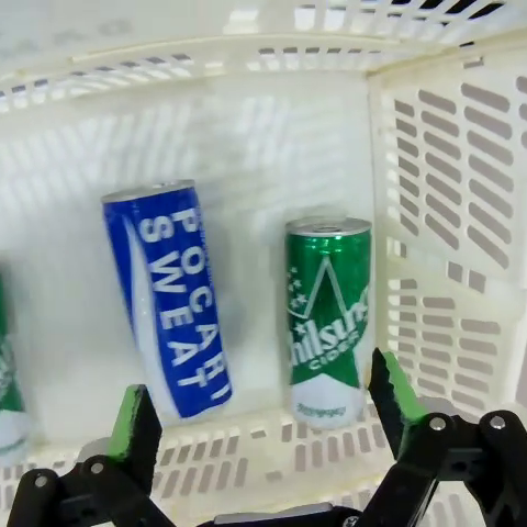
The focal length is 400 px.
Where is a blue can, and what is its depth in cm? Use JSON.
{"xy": [154, 222], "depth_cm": 18.6}
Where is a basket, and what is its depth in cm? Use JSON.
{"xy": [429, 120], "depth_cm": 18.8}
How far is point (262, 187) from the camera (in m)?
0.243
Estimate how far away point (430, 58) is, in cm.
16.9
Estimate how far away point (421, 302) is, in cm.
22.8
